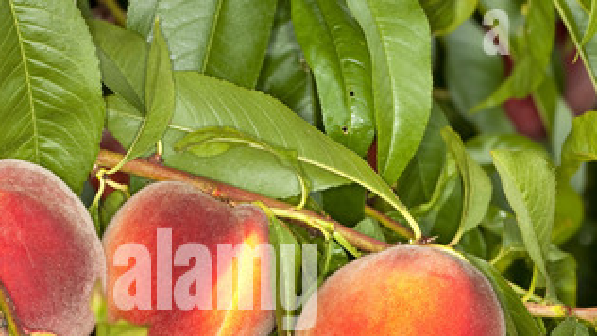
estimated width of the green leaf seen at [255, 125]	3.3 cm
distance from camera to the peach seen at [189, 284]	51.1 cm
distance from camera to the green leaf seen at [255, 125]	52.4 cm
